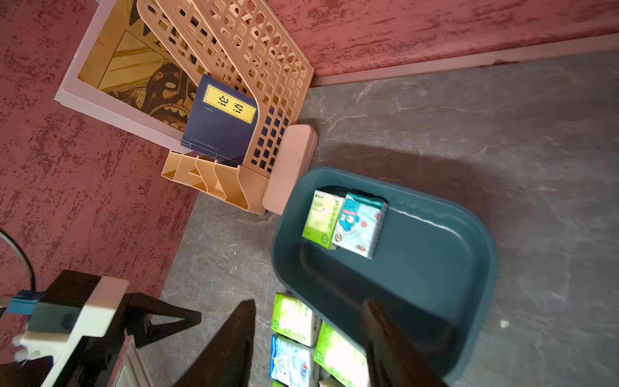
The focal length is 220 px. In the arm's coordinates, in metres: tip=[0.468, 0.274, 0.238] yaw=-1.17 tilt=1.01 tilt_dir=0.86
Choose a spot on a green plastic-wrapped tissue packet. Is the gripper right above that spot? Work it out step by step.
Green plastic-wrapped tissue packet: pixel (295, 323)
Spot straight below the gripper: (411, 297)
Error right in the image ≈ -0.155 m
Error up in the image ≈ -0.036 m
Image right, in the arm's axes = (cos(yaw), sin(yaw)) = (cos(-1.17), sin(-1.17)) = (0.390, -0.921)
Image up, in the arm's axes = (-sin(yaw), cos(yaw)) = (0.921, 0.390)
Move = error right × image right + error up × image up = -0.155 × (0.390, -0.921) + (-0.036) × (0.921, 0.390) = (-0.094, 0.129) m
Goal = tip + move = (0.468, 0.274) + (-0.094, 0.129) = (0.374, 0.403) m
Distance to move = √((-0.094)² + 0.129²) = 0.160 m
Lined up (within 0.02 m)? 0.160 ≥ 0.02, so no
